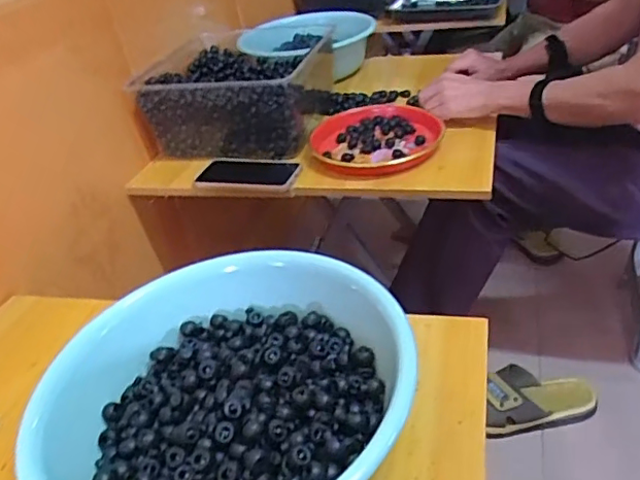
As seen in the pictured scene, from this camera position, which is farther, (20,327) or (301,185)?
(301,185)

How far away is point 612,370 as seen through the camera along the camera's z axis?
3.536 ft

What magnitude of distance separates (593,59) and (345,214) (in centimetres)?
62.5

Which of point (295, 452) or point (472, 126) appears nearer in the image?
point (295, 452)

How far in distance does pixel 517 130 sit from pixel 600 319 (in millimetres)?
579

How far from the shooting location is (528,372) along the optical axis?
3.491 ft

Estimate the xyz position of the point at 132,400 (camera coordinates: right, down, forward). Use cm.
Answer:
(-16.2, 13.8, 52.4)

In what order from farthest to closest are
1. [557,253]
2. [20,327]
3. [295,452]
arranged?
1. [557,253]
2. [20,327]
3. [295,452]

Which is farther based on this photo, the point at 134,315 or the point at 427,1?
the point at 427,1

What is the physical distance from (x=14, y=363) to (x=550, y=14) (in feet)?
4.741

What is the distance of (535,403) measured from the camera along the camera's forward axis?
1019 millimetres

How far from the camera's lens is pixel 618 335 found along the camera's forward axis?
1232 millimetres

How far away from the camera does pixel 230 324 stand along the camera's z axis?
58.7cm

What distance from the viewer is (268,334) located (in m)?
0.563

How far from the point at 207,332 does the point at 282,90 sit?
43.1 cm

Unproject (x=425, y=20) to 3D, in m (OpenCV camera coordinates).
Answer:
(0.259, -0.543, 1.390)

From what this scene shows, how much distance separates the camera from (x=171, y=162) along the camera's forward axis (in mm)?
987

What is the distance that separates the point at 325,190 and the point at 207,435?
0.475 meters

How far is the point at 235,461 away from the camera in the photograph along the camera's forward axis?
0.441 meters

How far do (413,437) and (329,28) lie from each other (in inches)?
34.04

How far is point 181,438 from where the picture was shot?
0.471m

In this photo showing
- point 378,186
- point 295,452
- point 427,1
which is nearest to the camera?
point 295,452

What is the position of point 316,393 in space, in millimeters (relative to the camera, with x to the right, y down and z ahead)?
(-2, 126, 487)
